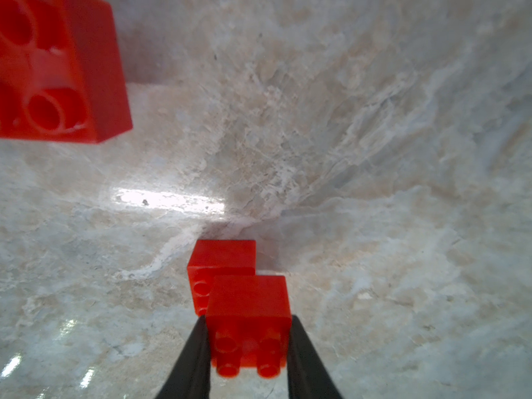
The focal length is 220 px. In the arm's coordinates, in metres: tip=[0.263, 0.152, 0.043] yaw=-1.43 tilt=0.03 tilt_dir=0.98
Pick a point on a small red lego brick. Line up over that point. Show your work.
Small red lego brick: pixel (248, 304)
Going straight down, the gripper lands at: (256, 327)
Gap right in the picture ≈ -0.003 m
Gap up in the picture ≈ 0.017 m
Picture right, in the arm's axes = (cos(yaw), sin(yaw)) = (cos(-1.43), sin(-1.43)) = (0.140, -0.990)
Picture up, in the arm's axes = (-sin(yaw), cos(yaw)) = (0.990, 0.140)
Move = gap right * picture right + gap up * picture up = -0.003 * (0.140, -0.990) + 0.017 * (0.990, 0.140) = (0.016, 0.005) m
Target = tip + move = (0.263, 0.152) + (0.016, 0.005) = (0.279, 0.157) m
Distance to move = sqrt(0.016^2 + 0.005^2) = 0.017 m
Lined up before moving (within 0.02 m)? 0.017 < 0.02, so yes
